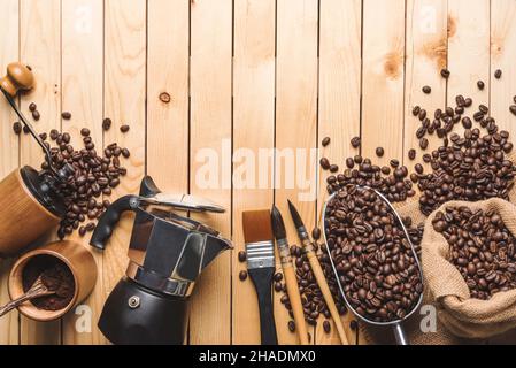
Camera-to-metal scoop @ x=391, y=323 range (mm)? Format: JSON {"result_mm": 933}
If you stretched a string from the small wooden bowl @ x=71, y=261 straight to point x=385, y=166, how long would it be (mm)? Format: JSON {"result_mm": 389}
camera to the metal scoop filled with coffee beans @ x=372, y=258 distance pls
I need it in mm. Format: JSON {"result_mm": 944}
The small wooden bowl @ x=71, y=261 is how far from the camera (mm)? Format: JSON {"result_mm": 934}
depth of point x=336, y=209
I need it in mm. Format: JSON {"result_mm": 970}
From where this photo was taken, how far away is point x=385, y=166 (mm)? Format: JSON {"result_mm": 1006}
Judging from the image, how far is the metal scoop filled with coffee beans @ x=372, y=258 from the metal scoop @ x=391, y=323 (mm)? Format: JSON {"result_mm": 76}
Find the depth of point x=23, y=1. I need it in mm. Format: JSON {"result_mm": 1002}
